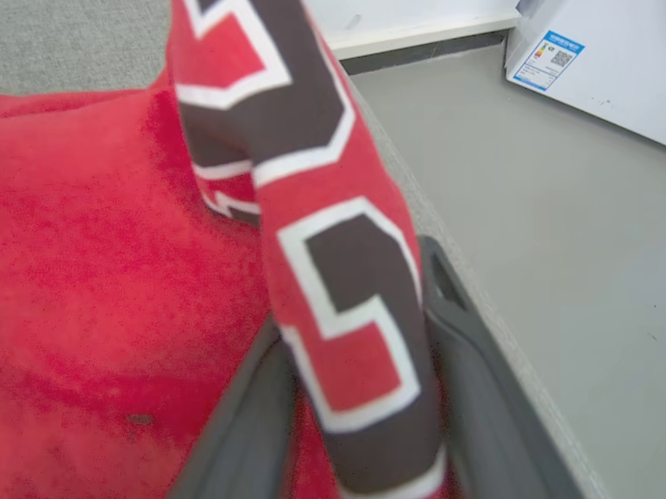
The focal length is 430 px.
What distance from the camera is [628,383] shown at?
496mm

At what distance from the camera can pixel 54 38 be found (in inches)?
7.31

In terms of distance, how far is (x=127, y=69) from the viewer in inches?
7.35

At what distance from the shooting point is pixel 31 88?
0.171 meters

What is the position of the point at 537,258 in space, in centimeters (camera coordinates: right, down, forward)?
(27.5, 1.2, 54.8)

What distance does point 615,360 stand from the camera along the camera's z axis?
50.5 cm

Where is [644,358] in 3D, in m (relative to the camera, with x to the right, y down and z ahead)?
(0.398, 0.142, 0.513)

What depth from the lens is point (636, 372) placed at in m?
0.504

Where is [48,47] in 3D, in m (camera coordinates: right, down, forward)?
(-0.123, -0.087, 0.183)

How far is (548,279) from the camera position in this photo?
537 mm

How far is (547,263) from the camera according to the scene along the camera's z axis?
546 millimetres

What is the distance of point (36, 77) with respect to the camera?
17.4 centimetres
